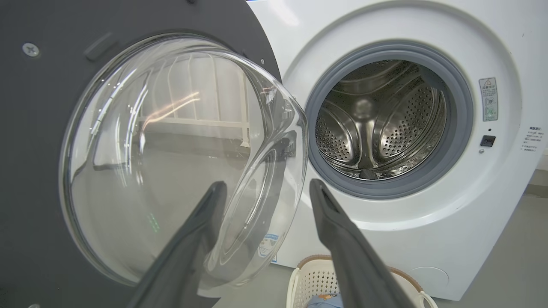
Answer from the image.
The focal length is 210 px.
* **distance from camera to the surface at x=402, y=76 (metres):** 0.603
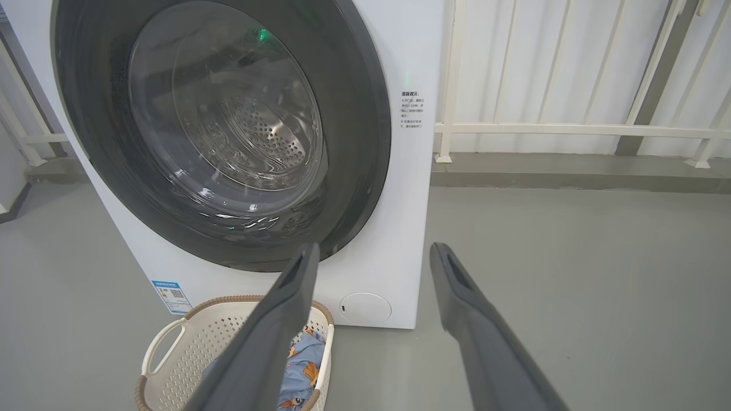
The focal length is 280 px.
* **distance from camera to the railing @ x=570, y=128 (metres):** 1.098
